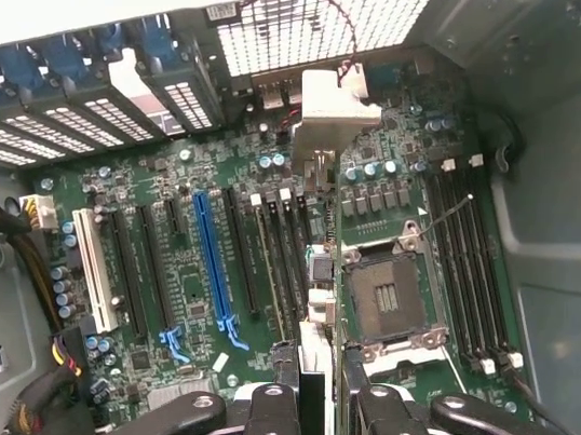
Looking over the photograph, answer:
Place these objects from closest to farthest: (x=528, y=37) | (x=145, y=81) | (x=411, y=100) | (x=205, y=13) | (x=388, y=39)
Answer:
(x=205, y=13), (x=145, y=81), (x=528, y=37), (x=388, y=39), (x=411, y=100)

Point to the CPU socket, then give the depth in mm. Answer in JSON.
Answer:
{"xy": [381, 297], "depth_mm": 304}

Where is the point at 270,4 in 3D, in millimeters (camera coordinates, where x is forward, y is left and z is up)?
(199, 9, 98)

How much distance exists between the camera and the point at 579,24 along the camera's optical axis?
0.659 feet

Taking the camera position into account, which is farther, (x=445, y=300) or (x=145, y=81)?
(x=445, y=300)

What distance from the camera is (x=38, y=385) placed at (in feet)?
0.772

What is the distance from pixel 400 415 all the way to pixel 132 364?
249 millimetres

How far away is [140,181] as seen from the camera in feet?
1.004

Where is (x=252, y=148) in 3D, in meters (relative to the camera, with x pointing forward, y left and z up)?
(0.309, 0.028, 0.049)

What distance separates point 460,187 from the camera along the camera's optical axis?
0.311 metres

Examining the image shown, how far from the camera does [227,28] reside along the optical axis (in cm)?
21.2

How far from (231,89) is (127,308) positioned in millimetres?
165

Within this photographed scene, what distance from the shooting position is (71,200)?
30.4 centimetres

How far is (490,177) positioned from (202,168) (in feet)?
0.692

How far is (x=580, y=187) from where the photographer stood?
22.8 centimetres

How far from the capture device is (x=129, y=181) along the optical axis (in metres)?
0.306

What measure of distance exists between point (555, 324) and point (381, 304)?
0.363 feet

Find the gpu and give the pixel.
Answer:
(316, 394)

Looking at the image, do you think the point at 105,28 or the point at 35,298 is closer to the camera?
the point at 105,28
